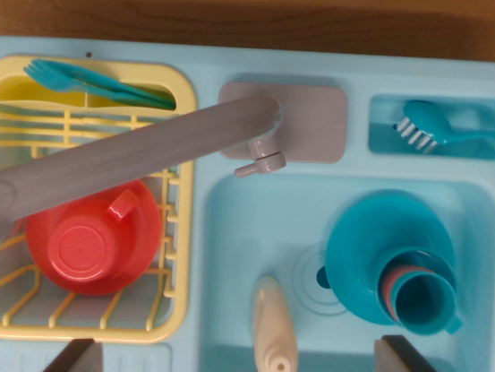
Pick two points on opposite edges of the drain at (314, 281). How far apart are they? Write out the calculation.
Actual span ≈ 5.3 cm
Edge pixels: (305, 250), (324, 314)
Apparent span = √((324 - 305)² + (314 - 250)²) = 67 px
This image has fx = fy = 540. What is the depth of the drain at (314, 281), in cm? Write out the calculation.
Distance from the camera = focal length · actual span / apparent span = 540 · 5.3 / 67 = 42.7 cm
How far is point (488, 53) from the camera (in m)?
0.48
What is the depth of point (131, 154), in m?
0.19
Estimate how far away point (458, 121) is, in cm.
41.1
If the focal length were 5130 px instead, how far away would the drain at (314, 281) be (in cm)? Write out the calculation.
Distance from the camera = focal length · actual span / apparent span = 5130 · 5.3 / 67 = 405.8 cm
